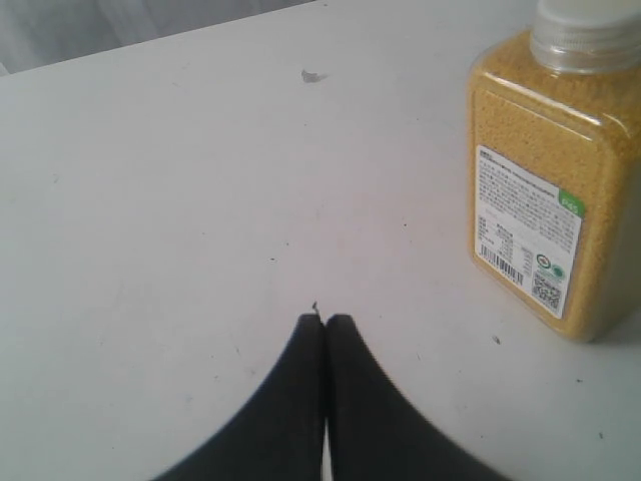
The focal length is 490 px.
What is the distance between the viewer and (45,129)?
1.816 ft

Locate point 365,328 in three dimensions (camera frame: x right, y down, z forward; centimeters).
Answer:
(2.6, 6.1, 27.5)

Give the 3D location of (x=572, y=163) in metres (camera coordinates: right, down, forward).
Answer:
(0.093, -0.020, 0.182)

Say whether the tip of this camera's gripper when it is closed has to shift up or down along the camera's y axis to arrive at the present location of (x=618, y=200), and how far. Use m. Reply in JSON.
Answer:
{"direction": "up", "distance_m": 0.038}

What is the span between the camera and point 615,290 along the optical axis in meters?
0.218

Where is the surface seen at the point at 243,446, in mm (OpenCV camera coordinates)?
(-10, 30, 66)

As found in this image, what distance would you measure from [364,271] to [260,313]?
6.8cm

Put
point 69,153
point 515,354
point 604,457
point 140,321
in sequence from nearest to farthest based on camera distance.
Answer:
point 604,457
point 515,354
point 140,321
point 69,153

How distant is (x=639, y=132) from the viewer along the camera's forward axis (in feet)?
0.516

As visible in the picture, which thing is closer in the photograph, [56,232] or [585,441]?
[585,441]

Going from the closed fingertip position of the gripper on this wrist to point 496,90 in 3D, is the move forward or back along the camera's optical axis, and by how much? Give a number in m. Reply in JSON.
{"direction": "forward", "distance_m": 0.078}

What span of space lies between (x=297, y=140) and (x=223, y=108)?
0.381ft

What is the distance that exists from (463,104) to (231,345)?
0.275m

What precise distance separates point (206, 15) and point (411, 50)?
33.5 cm

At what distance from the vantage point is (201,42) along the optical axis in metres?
0.650

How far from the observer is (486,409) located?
230 mm

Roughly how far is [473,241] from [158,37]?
603 millimetres

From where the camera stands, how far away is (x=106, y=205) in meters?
0.417

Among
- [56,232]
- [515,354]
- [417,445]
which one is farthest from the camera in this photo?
[56,232]

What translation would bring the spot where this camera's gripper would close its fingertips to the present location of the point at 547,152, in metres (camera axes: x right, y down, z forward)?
(0.086, -0.057, 0.071)

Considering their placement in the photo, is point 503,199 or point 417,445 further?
point 503,199

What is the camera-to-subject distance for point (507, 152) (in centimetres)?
21.2

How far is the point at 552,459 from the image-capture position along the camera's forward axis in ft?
0.686

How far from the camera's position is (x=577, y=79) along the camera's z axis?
6.76 inches

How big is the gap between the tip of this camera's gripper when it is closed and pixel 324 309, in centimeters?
17.3

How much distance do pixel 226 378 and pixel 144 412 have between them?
0.151ft

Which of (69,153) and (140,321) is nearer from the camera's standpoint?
(140,321)
